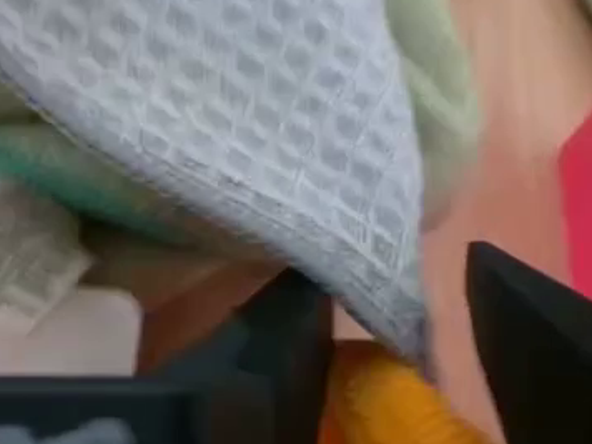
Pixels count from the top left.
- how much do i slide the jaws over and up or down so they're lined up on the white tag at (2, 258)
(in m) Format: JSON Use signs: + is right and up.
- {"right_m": -0.074, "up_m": 0.006}
